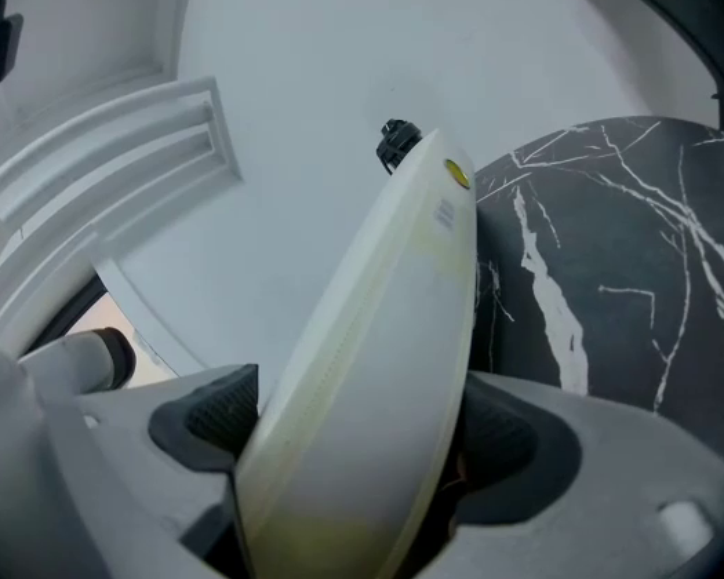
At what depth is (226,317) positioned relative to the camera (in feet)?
3.251

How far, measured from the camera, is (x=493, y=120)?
1.545 ft

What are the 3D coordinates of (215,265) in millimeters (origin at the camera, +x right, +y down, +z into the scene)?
(-824, -124, 1016)

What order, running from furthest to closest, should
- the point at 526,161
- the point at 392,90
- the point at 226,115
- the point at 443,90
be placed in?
the point at 226,115
the point at 392,90
the point at 443,90
the point at 526,161

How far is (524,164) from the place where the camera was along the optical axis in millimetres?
272

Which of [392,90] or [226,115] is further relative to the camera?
[226,115]

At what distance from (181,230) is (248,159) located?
601 millimetres

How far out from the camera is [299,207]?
1.144 metres

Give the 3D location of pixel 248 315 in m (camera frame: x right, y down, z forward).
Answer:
(-0.621, 0.150, 1.061)

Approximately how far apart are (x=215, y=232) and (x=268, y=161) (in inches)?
20.65

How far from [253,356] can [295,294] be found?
1.441 feet

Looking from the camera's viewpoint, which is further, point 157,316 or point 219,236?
point 219,236

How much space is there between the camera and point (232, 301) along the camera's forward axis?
1.027 m

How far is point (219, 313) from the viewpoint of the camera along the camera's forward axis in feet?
3.196

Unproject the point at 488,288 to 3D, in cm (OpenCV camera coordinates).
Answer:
(11.5, 0.1, 17.6)

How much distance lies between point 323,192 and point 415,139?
30.84 inches

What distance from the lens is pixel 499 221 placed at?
9.21 inches

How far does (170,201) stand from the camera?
3.004ft

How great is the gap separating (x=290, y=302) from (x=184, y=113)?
1373mm

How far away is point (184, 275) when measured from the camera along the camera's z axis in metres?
0.905

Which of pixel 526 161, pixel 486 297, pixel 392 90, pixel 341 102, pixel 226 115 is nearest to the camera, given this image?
pixel 486 297

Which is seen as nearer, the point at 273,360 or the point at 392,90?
the point at 392,90

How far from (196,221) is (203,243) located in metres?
0.159
